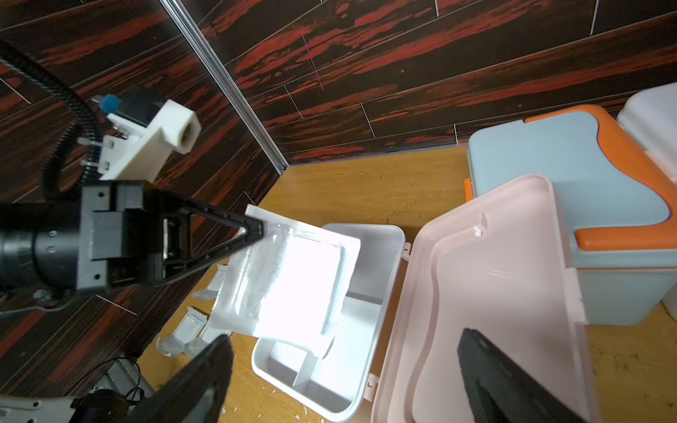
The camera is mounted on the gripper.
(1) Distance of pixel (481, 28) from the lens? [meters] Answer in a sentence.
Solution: In camera coordinates, pixel (481, 28) has a depth of 0.446 meters.
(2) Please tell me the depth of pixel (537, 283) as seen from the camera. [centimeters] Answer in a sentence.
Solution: From where the picture was taken, pixel (537, 283) is about 17.5 centimeters away.
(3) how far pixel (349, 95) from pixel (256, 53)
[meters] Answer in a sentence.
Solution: The distance of pixel (349, 95) from pixel (256, 53) is about 0.304 meters.
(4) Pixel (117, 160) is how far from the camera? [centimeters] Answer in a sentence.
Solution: In this image, the depth of pixel (117, 160) is roughly 17.5 centimeters.
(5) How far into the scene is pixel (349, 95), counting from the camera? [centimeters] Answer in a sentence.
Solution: Along the camera's viewing axis, pixel (349, 95) is 65.7 centimeters out.
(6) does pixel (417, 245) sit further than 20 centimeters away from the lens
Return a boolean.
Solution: true
